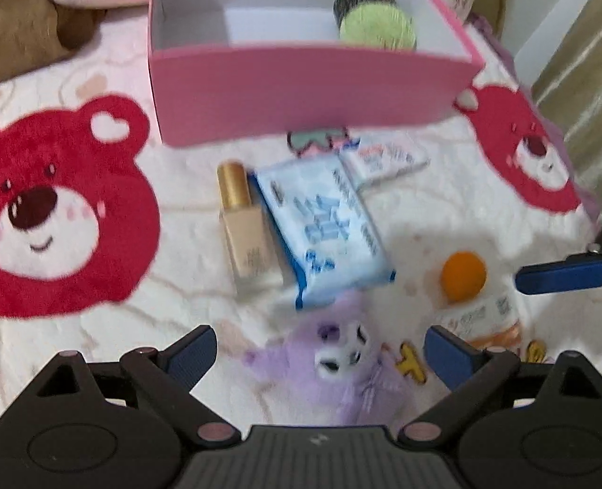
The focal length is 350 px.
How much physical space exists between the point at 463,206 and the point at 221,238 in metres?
0.23

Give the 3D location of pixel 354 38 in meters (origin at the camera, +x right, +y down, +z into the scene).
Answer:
(0.055, -0.221, 0.334)

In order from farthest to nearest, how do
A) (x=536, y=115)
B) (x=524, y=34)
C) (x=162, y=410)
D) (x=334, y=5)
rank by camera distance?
(x=524, y=34) → (x=536, y=115) → (x=334, y=5) → (x=162, y=410)

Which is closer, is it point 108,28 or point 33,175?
point 33,175

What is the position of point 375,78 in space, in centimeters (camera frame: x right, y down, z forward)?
(5.8, -13.3, 25.8)

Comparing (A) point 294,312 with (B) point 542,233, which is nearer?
(A) point 294,312

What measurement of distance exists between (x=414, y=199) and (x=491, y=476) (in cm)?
29.4

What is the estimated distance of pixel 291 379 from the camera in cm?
23.4

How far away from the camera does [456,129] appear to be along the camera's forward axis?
1.192ft

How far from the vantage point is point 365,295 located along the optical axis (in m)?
0.27

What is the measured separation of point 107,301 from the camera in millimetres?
230

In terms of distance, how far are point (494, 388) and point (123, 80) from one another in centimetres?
37.8

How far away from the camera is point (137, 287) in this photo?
0.24 metres

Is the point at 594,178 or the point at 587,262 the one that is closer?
the point at 587,262

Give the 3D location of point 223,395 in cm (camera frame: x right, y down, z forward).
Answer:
(-5.4, 10.2, 22.2)

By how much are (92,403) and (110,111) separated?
306mm

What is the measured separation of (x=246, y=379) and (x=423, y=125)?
11.67 inches

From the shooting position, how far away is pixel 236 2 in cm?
34.9

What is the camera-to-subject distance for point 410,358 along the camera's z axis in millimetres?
256

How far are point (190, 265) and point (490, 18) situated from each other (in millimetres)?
777

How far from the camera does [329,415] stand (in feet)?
0.74

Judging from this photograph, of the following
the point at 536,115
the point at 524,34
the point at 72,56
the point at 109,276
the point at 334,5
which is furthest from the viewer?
the point at 524,34

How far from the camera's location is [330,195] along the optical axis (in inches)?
11.22
